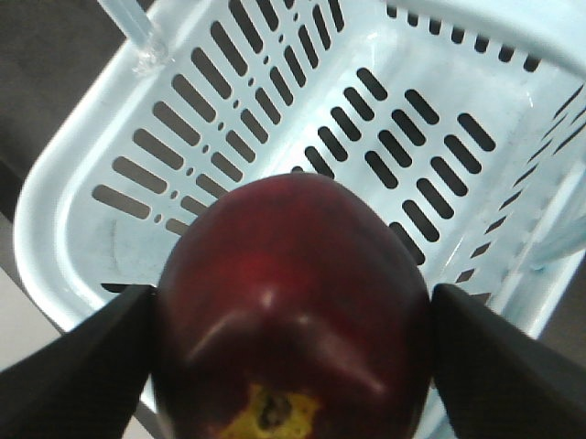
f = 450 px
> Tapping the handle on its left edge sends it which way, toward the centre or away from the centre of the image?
away from the centre
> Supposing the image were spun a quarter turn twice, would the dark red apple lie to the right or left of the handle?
right
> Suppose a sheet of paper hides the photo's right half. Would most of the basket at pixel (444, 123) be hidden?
yes
